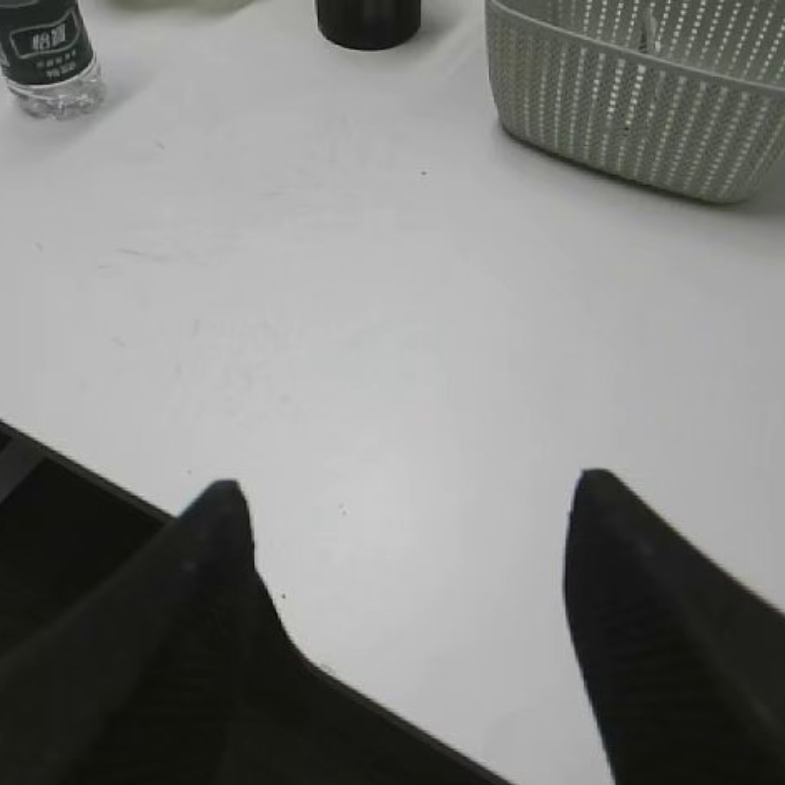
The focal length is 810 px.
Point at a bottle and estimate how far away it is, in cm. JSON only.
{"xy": [39, 37], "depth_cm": 49.4}
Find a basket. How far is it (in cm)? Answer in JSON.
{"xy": [674, 95], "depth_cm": 43.9}
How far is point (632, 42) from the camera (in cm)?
57.9
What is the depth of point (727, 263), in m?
0.463
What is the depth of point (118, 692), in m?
0.070
